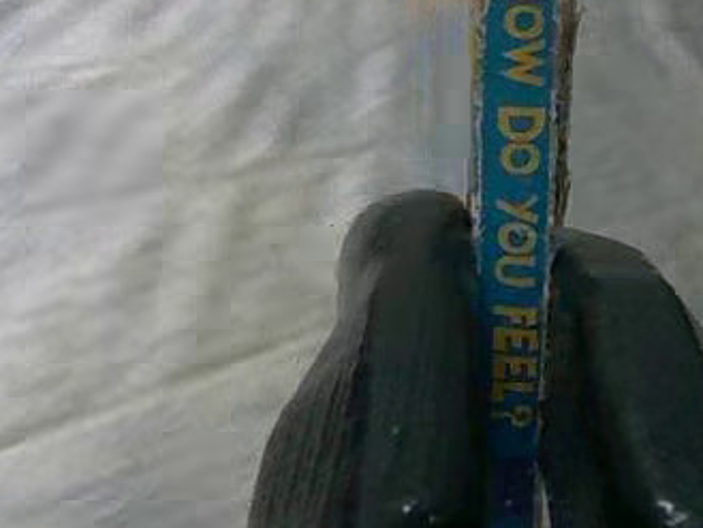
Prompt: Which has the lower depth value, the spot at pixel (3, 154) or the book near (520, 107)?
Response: the book near (520, 107)

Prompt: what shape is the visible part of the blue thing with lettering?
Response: It's a long, narrow, straight strip.

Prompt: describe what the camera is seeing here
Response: Dark gripper fingers are holding a thin blue item with yellow lettering on its edge, in front of a wrinkled whitish surface.

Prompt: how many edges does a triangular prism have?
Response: 9 edges

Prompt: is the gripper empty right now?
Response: No, it's holding something.

